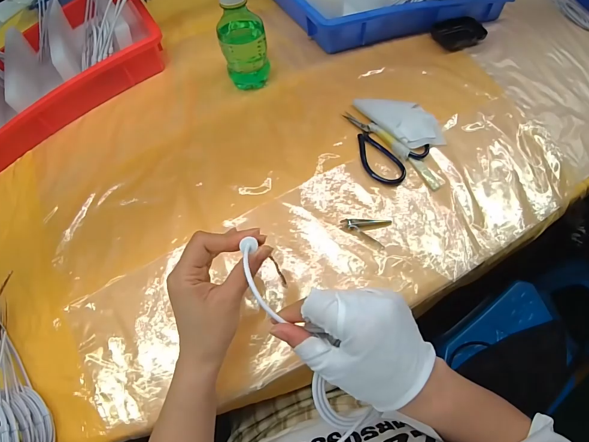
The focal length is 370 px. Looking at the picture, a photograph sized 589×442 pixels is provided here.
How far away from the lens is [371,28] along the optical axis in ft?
1.614

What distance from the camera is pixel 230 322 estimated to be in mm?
284

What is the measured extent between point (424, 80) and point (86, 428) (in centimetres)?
63.8

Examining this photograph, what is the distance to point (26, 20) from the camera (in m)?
0.591

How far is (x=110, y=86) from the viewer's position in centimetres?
48.9

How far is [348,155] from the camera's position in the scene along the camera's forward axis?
45.0cm

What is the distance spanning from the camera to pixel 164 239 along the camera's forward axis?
0.412 meters

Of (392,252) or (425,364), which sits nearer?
(425,364)

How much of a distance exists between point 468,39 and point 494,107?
15.5cm

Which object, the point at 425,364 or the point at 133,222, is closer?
the point at 425,364

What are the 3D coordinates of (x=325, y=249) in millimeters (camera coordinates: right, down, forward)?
(34, 31, 406)

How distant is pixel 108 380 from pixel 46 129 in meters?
0.397

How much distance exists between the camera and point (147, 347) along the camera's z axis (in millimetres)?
367

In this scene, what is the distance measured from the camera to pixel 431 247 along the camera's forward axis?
15.81 inches

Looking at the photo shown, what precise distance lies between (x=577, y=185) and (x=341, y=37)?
1.356 ft

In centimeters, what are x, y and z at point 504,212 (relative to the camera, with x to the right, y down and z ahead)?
(27.1, -2.1, 42.2)

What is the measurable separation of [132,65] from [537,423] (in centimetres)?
65.9

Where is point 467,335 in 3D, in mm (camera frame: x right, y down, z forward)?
(340, 202, 632)

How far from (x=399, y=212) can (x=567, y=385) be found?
0.594 metres

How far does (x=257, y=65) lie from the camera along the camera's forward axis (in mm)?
461
